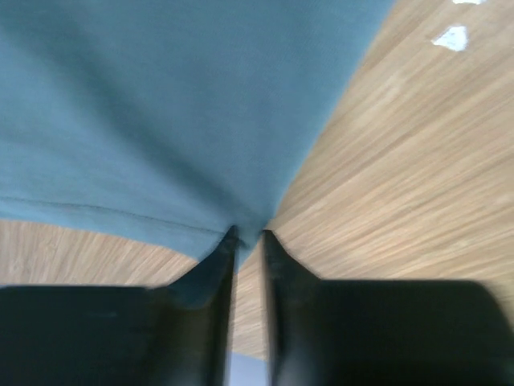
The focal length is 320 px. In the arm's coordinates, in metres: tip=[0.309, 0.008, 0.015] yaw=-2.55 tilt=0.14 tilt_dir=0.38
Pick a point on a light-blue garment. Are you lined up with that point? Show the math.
Light-blue garment: pixel (161, 121)
Going straight down, the gripper lands at: (251, 230)
Error right in the image ≈ -0.029 m
Error up in the image ≈ 0.061 m
Image right, in the arm's axes = (cos(yaw), sin(yaw)) = (cos(-2.55), sin(-2.55)) = (-0.830, -0.558)
Image up, in the arm's axes = (-sin(yaw), cos(yaw)) = (0.558, -0.830)
Move = error right * image right + error up * image up = -0.029 * (-0.830, -0.558) + 0.061 * (0.558, -0.830) = (0.058, -0.034) m
New position = tip + move = (0.309, 0.008) + (0.058, -0.034) = (0.367, -0.026) m
Distance to move = sqrt(0.058^2 + (-0.034)^2) = 0.067 m
Lined up (within 0.02 m)? 0.067 >= 0.02, so no
